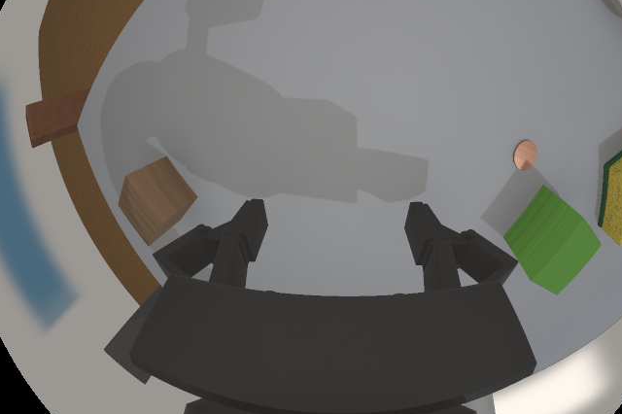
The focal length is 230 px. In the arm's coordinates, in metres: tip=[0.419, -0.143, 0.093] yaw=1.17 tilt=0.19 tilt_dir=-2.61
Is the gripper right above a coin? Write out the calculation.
Coin: at (525, 155)
Going straight down, the gripper lands at: (343, 194)
Error right in the image ≈ 0.113 m
Error up in the image ≈ 0.036 m
Image right, in the arm's axes = (cos(yaw), sin(yaw)) = (cos(1.17), sin(1.17)) = (0.390, 0.921)
Image up, in the arm's axes = (-sin(yaw), cos(yaw)) = (-0.921, 0.390)
Move = error right × image right + error up × image up = 0.113 × (0.390, 0.921) + 0.036 × (-0.921, 0.390) = (0.011, 0.118) m
Target = tip + move = (0.419, -0.143) + (0.011, 0.118) = (0.430, -0.025) m
Distance to move = √(0.011² + 0.118²) = 0.119 m
Lined up (within 0.02 m)? 0.119 ≥ 0.02, so no
